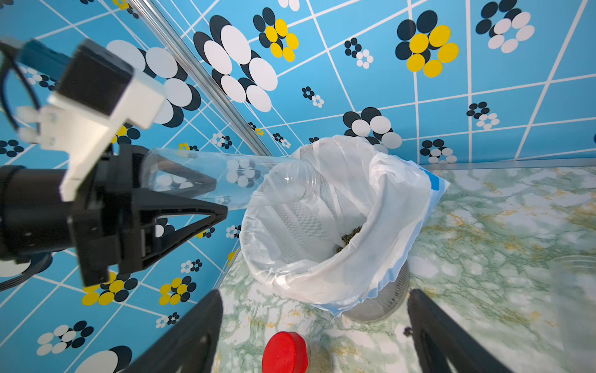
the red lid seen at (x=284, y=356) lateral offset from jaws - left 4 cm
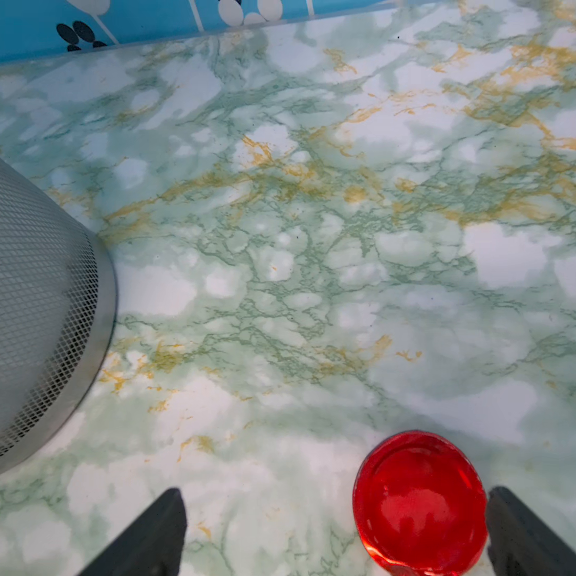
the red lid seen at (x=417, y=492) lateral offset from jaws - right 4 cm
